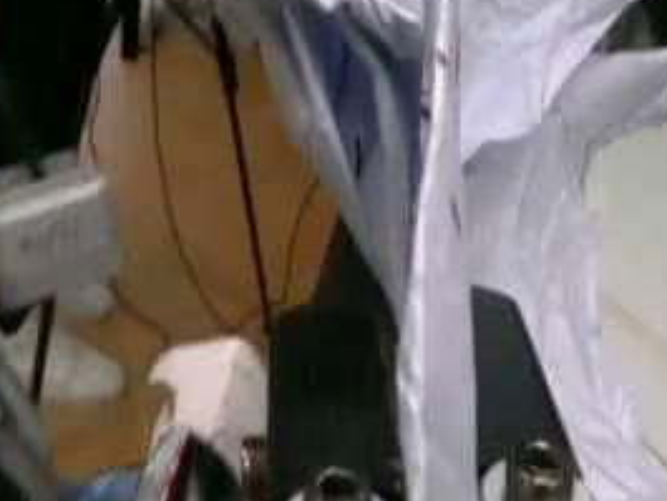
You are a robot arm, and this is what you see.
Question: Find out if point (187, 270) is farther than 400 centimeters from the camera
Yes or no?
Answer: No

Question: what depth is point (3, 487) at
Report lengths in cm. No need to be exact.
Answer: 24 centimeters

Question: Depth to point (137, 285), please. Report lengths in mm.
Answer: 1901 millimeters

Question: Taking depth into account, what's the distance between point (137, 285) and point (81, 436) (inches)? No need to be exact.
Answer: 17 inches

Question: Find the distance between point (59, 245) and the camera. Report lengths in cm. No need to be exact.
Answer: 25 centimeters

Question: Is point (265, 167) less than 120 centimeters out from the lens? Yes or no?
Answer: No

